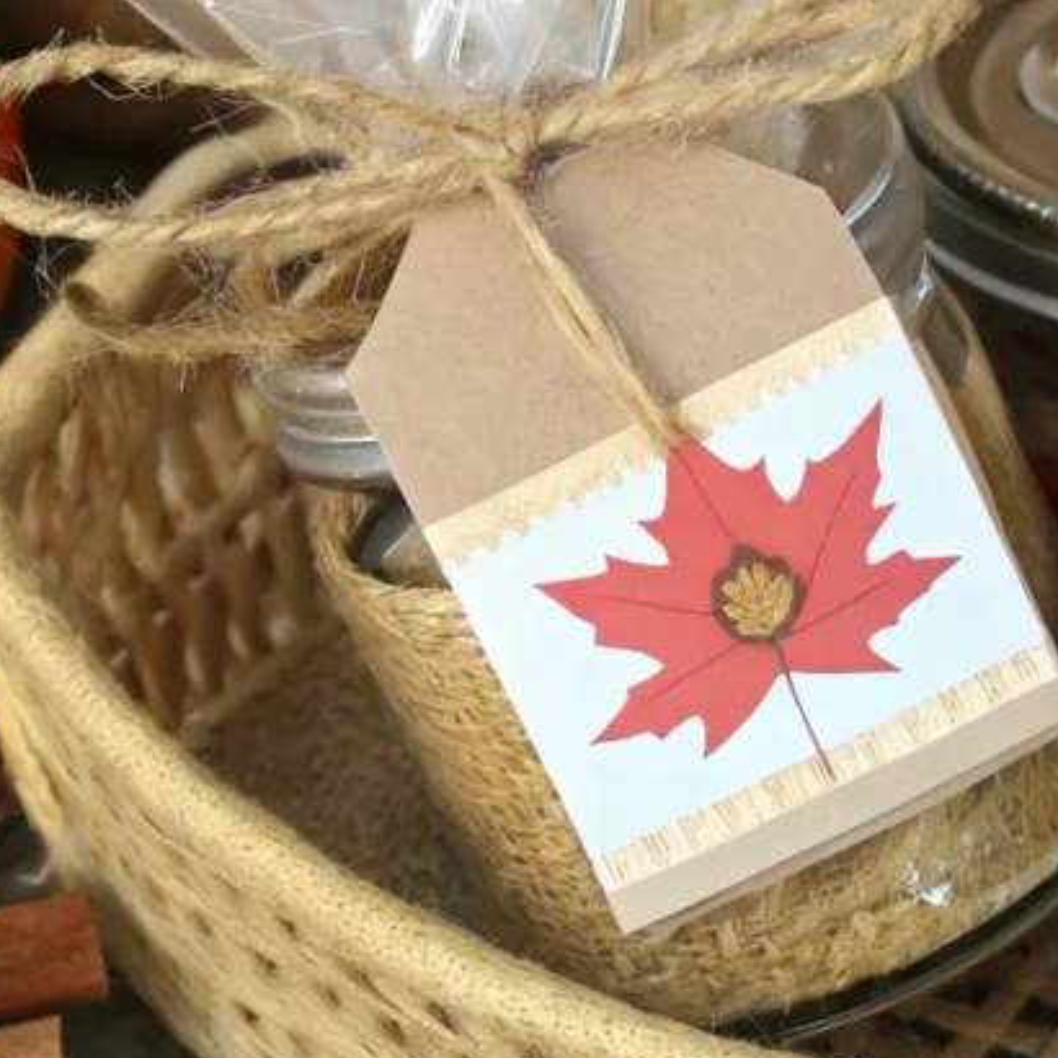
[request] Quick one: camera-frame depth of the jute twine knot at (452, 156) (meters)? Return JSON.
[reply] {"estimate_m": 0.439}
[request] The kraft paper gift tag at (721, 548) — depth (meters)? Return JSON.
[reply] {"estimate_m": 0.437}
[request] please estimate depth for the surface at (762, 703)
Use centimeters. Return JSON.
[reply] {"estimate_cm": 43.8}
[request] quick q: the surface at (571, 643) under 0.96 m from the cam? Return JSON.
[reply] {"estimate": true}
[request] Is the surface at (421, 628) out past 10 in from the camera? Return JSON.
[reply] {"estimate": true}
